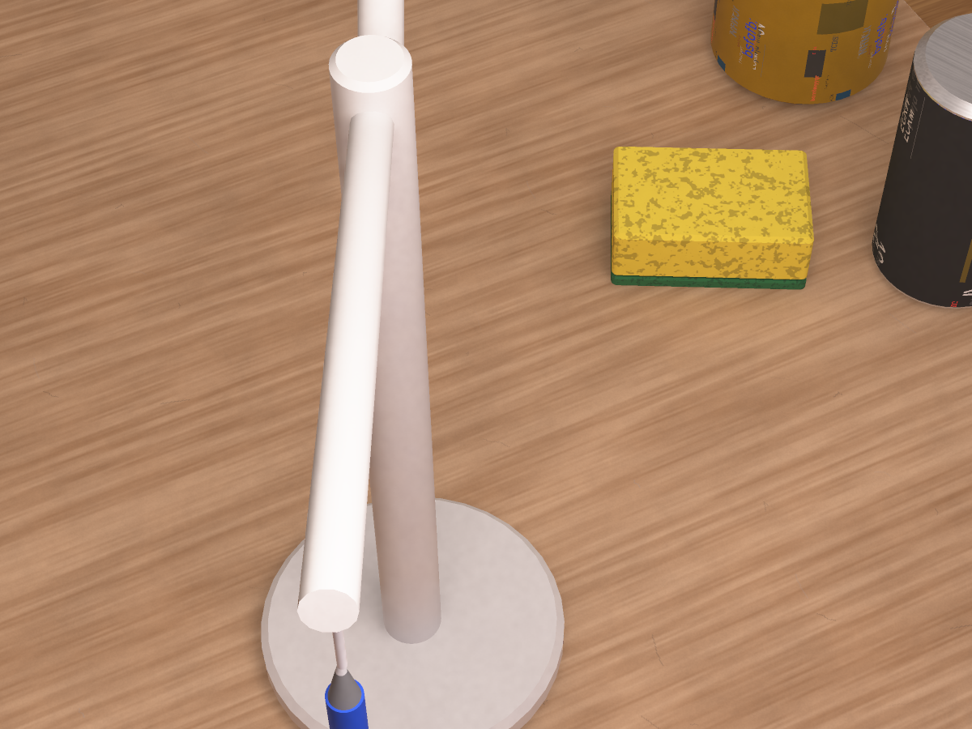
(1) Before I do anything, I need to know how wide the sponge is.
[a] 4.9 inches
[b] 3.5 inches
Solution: b
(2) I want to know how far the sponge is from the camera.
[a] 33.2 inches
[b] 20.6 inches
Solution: a
